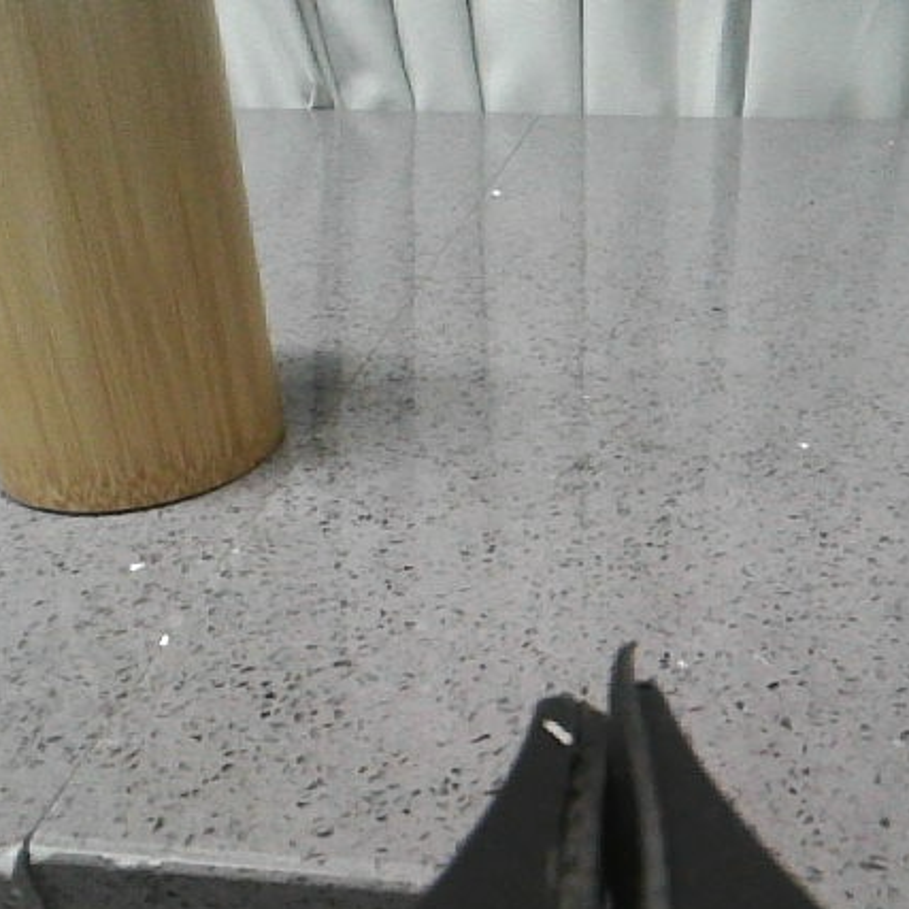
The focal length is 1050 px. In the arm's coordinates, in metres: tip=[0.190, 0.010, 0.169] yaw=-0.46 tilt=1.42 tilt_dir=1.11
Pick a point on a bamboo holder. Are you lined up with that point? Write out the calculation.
Bamboo holder: pixel (90, 243)
Where the gripper would land, going straight down: below the picture
Error right in the picture ≈ -0.119 m
Error up in the picture ≈ 0.159 m
Picture right, in the arm's axes = (cos(yaw), sin(yaw)) = (cos(-0.46), sin(-0.46)) = (0.896, -0.444)
Picture up, in the arm's axes = (-sin(yaw), cos(yaw)) = (0.444, 0.896)
Move = error right × picture right + error up × picture up = -0.119 × (0.896, -0.444) + 0.159 × (0.444, 0.896) = (-0.036, 0.195) m
Goal = tip + move = (0.190, 0.010) + (-0.036, 0.195) = (0.154, 0.205) m
Distance to move = √((-0.036)² + 0.195²) = 0.198 m
Lined up (within 0.02 m)? 0.198 ≥ 0.02, so no
